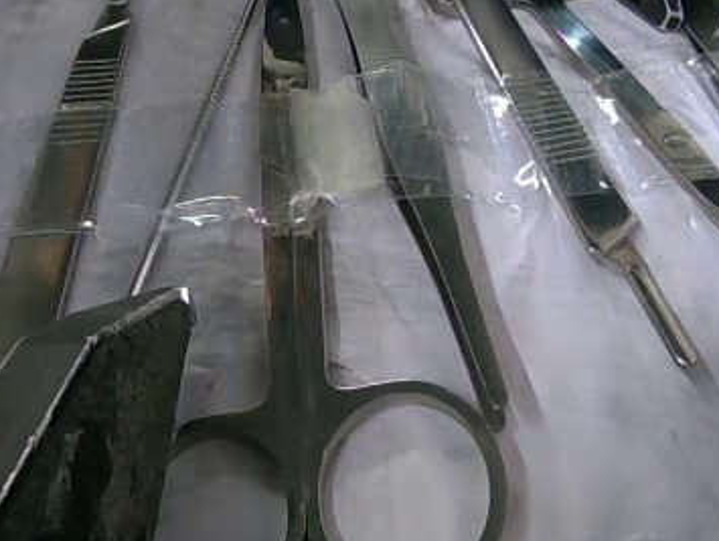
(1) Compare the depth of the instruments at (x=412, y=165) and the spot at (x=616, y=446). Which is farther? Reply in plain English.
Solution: Of the pair the instruments at (x=412, y=165) and the spot at (x=616, y=446), the one farther out is the instruments at (x=412, y=165).
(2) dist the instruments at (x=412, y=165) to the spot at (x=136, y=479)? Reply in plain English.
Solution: Between the instruments at (x=412, y=165) and the spot at (x=136, y=479), the distance is 6.6 cm.
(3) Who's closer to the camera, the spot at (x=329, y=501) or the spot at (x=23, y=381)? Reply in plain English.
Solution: Between the spot at (x=329, y=501) and the spot at (x=23, y=381), the lens is nearest to the spot at (x=23, y=381).
